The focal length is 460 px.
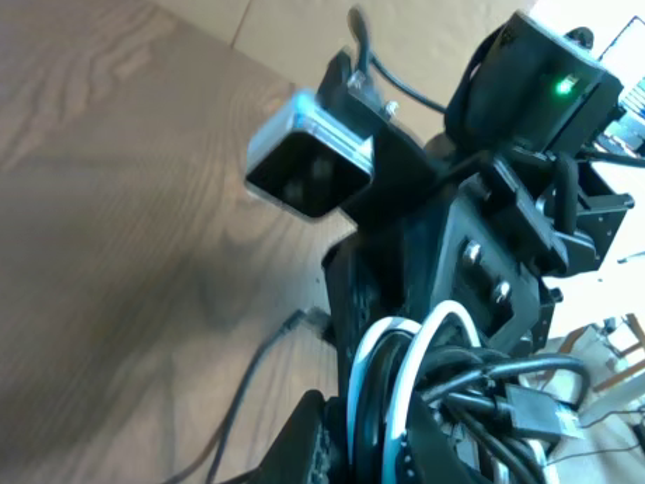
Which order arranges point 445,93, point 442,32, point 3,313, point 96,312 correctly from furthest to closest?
point 445,93 → point 442,32 → point 96,312 → point 3,313

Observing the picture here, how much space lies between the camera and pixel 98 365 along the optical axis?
0.33 m

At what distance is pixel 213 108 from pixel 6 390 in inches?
17.46

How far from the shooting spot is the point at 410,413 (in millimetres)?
76

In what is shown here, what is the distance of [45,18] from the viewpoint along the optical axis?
595 millimetres

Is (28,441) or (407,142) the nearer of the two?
(407,142)

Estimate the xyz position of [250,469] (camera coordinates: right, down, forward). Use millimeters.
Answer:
(-50, 159, 322)

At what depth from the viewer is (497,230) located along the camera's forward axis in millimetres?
181

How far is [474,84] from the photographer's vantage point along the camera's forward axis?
226 mm

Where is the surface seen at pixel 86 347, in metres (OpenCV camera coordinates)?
(-0.164, 0.074, 0.331)

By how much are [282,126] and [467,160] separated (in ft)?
0.25

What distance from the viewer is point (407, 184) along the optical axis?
0.20 metres

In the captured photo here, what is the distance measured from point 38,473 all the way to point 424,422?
0.930ft

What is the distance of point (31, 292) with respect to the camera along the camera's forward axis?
0.34 metres

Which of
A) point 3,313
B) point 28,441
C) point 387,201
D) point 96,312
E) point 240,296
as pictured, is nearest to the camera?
point 387,201

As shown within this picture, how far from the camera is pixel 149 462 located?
0.30m

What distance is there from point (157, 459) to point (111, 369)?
0.07 metres

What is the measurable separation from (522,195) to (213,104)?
0.55 m

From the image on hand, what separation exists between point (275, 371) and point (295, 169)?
9.82 inches

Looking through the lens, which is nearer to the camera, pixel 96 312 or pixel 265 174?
pixel 265 174

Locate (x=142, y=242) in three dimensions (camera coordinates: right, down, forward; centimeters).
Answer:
(-15.8, 0.0, 41.8)

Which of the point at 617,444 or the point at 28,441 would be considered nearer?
the point at 28,441

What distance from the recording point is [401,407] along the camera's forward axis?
0.08 metres
